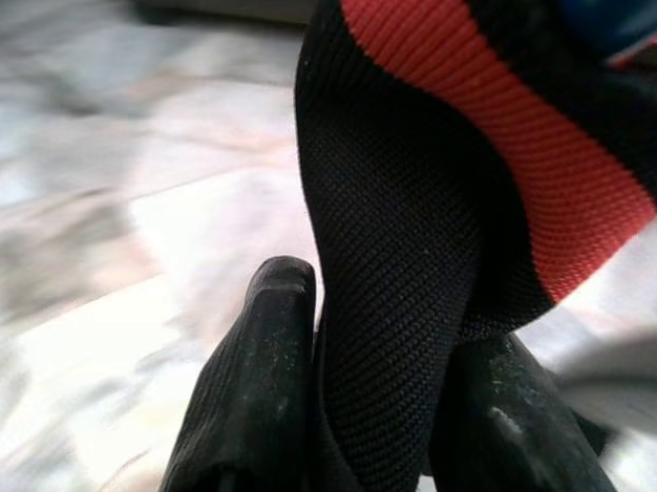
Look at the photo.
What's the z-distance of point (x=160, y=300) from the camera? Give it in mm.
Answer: 890 millimetres
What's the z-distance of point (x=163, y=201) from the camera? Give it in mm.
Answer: 1005 millimetres
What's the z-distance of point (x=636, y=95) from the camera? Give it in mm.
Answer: 55 millimetres
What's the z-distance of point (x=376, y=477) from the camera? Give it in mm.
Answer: 54 millimetres
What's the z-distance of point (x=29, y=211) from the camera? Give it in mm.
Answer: 998 millimetres
